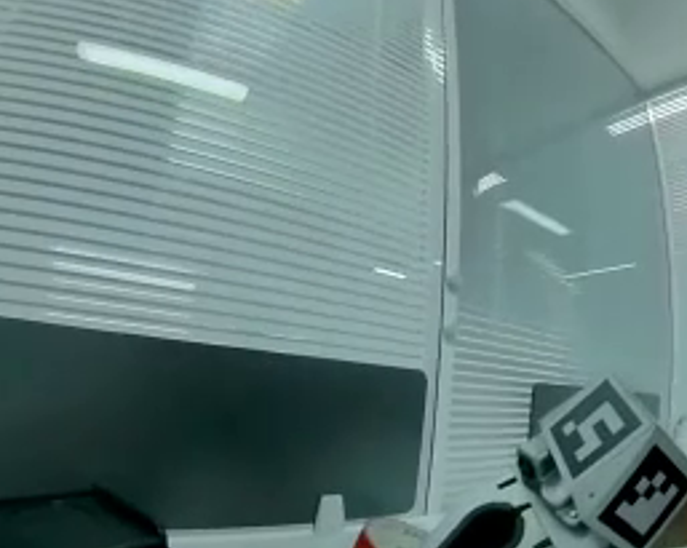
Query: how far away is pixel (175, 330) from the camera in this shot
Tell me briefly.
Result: The photo places pixel (175, 330) at a depth of 0.493 meters.
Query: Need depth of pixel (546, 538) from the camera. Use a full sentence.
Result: The distance between the camera and pixel (546, 538) comes out to 0.200 meters.
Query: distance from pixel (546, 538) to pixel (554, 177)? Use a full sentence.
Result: A string stretched from pixel (546, 538) to pixel (554, 177) would measure 1.004 meters.
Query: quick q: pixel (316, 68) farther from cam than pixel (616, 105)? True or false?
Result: False
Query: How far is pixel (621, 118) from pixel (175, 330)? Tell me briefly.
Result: The Euclidean distance from pixel (621, 118) to pixel (175, 330) measures 1.718 meters.
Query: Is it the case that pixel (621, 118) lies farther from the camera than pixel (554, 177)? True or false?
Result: True
